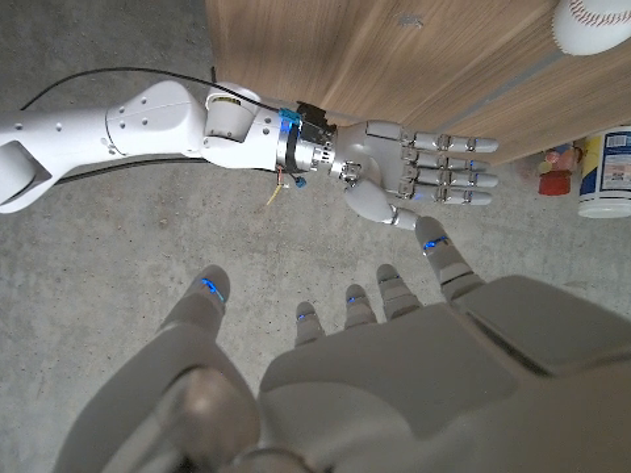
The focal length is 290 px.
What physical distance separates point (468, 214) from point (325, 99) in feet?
2.134

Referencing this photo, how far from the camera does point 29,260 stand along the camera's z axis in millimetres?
669

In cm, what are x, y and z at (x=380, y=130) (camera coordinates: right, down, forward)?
(8.0, -12.2, 38.3)

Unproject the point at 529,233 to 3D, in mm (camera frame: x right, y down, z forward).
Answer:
(714, -7, 1063)

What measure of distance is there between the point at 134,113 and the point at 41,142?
0.394ft

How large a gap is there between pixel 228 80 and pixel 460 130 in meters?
0.492

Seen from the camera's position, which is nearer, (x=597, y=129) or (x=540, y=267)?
(x=597, y=129)

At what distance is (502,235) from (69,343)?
1326 millimetres

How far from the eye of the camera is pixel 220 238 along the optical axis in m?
0.784

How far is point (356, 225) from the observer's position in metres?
0.893

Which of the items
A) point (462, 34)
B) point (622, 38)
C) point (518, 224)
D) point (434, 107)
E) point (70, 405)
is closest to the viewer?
point (622, 38)

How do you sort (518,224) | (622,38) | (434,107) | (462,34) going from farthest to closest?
(518,224) → (434,107) → (462,34) → (622,38)

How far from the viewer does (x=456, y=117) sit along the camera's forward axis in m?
0.618

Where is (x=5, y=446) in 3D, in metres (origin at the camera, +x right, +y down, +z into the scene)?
(-0.785, 0.488, 0.645)

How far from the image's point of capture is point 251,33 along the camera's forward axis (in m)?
0.442

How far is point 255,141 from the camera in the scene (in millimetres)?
356

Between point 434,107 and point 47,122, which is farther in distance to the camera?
point 434,107

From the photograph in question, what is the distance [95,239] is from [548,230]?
4.653 ft

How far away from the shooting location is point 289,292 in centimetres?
83.0

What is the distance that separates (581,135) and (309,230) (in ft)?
1.984

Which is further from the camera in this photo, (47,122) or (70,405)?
(70,405)

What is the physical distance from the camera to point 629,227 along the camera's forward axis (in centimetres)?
118.3

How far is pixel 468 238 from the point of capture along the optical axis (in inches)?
39.36
